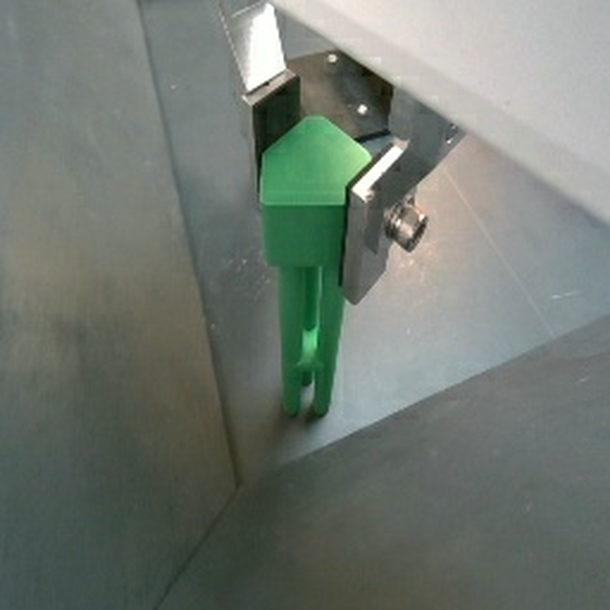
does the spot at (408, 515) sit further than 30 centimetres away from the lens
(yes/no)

no

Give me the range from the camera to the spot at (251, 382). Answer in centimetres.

Somewhere near 26.0 centimetres.

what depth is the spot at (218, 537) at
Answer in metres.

Roughly 0.187 metres.

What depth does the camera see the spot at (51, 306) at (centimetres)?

It's roughly 18.9 centimetres from the lens.

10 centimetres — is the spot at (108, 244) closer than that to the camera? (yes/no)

no

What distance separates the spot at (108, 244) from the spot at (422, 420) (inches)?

I get 8.5 inches.

